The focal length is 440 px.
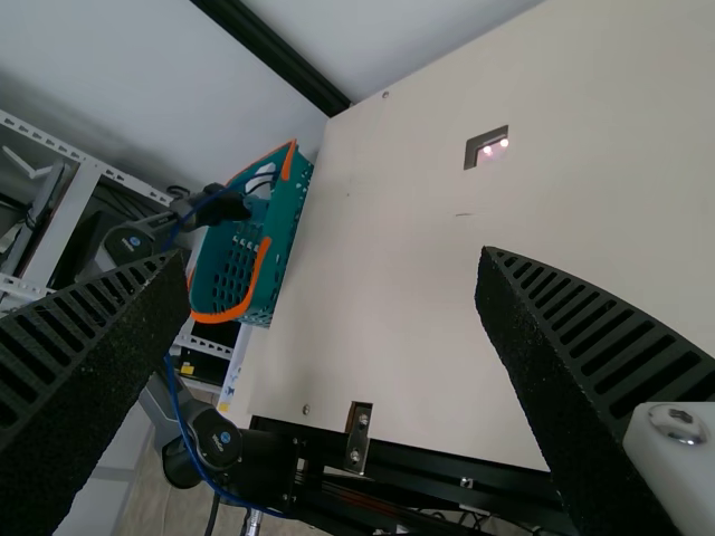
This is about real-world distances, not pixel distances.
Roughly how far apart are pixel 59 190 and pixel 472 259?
3.740ft

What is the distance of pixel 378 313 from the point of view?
59.5 centimetres

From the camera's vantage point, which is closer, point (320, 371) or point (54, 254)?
point (320, 371)

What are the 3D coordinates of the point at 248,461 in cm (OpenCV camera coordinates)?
(-14.1, 24.8, 55.7)

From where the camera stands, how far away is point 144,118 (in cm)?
111.5

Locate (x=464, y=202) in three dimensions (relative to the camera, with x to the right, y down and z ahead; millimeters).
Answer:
(136, -84, 565)

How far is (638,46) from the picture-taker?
47.3 cm

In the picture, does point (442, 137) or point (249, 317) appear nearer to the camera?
point (442, 137)

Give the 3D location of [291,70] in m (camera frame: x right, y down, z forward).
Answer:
(-0.127, -0.370, 0.822)

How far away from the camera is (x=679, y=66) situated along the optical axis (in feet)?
1.417

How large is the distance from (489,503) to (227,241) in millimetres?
780

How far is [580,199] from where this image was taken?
1.485ft

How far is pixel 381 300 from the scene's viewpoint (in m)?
0.601

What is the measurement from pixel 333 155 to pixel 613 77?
49.5 cm

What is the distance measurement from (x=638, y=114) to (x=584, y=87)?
0.082 meters

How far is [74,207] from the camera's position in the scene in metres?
1.164

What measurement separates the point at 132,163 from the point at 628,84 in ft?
4.364

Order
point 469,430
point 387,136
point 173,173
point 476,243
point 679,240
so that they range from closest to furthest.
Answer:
point 679,240 < point 469,430 < point 476,243 < point 387,136 < point 173,173

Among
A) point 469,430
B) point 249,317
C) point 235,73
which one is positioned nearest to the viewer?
point 469,430

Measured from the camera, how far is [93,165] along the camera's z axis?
3.926 ft

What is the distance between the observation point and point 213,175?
4.342ft

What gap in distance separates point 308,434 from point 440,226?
33.6 centimetres

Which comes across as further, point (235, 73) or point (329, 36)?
point (235, 73)
